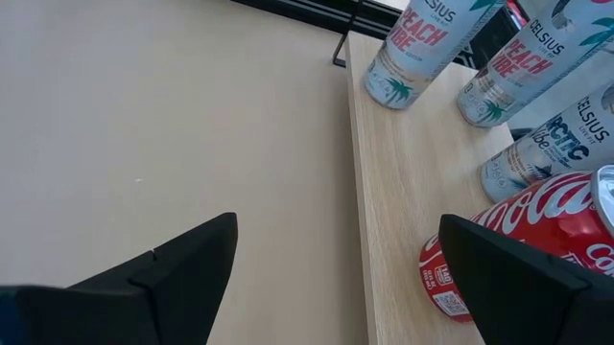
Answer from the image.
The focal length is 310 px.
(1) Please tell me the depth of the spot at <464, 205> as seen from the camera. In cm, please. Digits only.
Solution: 27.5
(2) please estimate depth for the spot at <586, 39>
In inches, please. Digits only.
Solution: 9.3
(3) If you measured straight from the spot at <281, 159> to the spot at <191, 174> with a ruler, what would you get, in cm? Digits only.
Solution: 8.1
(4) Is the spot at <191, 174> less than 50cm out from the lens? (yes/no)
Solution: Yes.
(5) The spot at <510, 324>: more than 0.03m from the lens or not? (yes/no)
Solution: Yes.
